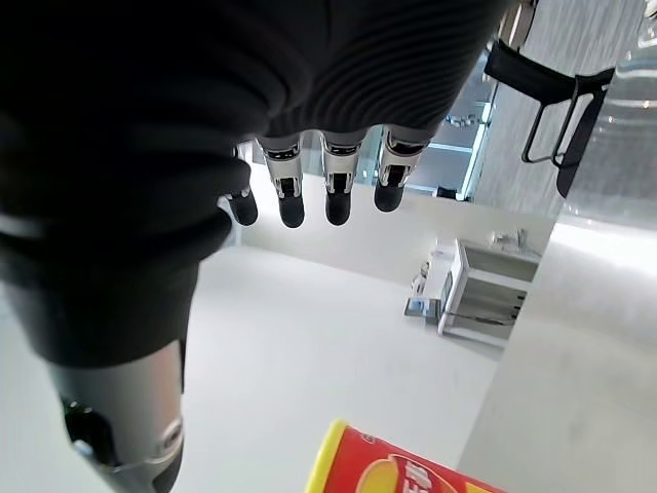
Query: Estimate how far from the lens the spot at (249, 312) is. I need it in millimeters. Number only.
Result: 1393
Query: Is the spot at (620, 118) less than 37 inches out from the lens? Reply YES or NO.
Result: YES.
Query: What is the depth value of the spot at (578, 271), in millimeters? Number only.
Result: 378
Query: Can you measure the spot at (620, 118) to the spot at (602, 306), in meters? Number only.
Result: 0.24
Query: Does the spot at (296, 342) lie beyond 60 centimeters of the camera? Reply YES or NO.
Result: YES.
